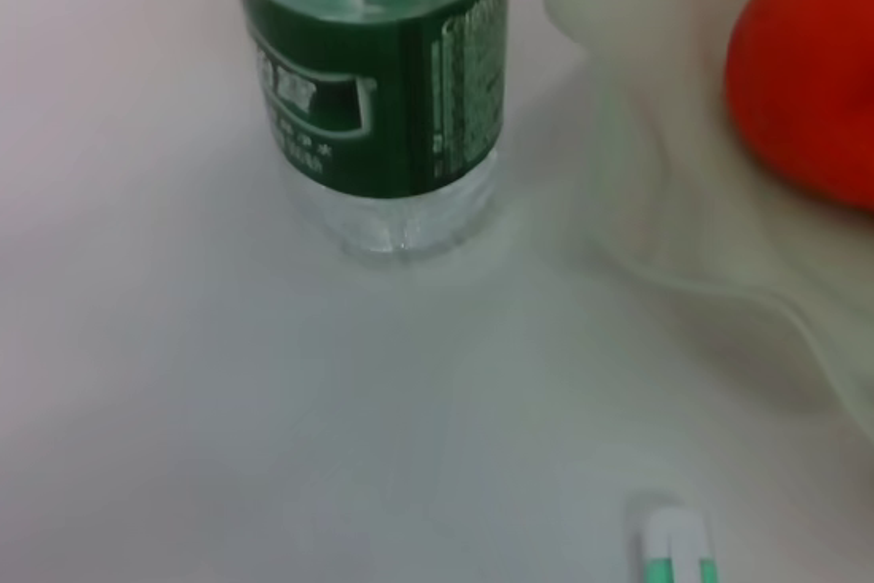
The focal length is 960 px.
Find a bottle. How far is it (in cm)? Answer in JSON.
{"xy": [382, 83], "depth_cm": 20.2}
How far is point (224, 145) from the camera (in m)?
0.276
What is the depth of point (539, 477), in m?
0.231
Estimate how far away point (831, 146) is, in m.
0.244
